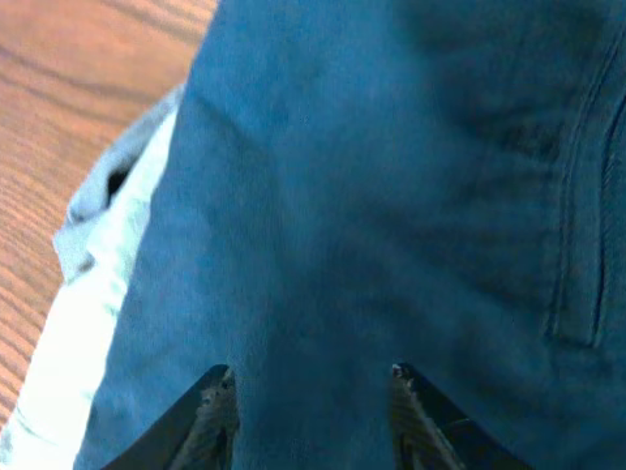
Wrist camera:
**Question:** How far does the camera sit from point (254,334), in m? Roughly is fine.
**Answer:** Maybe 0.16 m.

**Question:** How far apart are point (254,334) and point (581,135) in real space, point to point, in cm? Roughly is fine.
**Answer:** Looks like 15 cm.

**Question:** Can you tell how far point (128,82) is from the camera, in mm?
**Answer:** 274 mm.

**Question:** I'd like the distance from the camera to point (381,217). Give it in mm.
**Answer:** Maybe 166 mm.

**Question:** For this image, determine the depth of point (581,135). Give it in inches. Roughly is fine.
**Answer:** Approximately 6 in.

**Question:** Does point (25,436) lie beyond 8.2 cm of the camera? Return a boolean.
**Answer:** true

